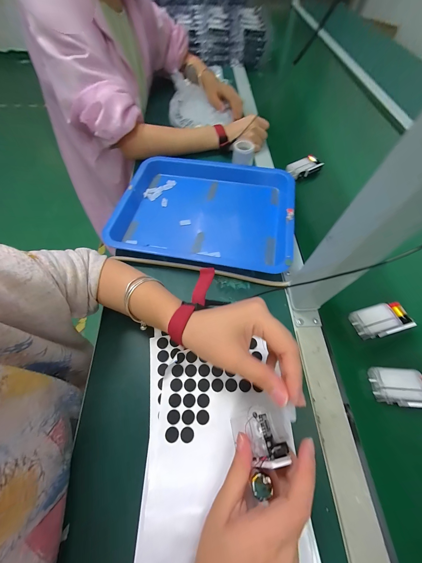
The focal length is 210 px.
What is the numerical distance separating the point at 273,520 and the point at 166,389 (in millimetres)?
155

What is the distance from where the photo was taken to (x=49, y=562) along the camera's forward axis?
187mm

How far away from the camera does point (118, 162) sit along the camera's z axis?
0.602 m

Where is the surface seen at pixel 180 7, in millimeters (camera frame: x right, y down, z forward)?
(-125, -1122, 866)

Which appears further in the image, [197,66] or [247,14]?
[247,14]

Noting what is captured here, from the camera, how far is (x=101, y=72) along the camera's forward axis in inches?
16.71

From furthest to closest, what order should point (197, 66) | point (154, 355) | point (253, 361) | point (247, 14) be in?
point (247, 14) → point (197, 66) → point (154, 355) → point (253, 361)

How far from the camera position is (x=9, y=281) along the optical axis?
198mm

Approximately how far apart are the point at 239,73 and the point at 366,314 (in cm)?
100.8

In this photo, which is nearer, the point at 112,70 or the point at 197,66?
the point at 112,70

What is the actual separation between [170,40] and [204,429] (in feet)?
3.237

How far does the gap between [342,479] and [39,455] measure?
1.034 ft

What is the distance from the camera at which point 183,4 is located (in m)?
0.860

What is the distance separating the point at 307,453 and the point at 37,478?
0.232 meters

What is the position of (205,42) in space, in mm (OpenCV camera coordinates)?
(-21, -853, 754)

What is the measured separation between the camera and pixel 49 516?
197 millimetres

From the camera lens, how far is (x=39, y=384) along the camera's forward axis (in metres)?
0.221

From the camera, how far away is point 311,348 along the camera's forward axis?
1.003 ft

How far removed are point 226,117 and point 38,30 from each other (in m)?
0.403

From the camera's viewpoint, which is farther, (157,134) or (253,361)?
(157,134)

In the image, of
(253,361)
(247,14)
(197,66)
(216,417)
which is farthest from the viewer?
(247,14)

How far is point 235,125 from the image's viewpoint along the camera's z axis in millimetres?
508

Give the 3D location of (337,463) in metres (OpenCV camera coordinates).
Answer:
(0.146, 0.208, 0.242)
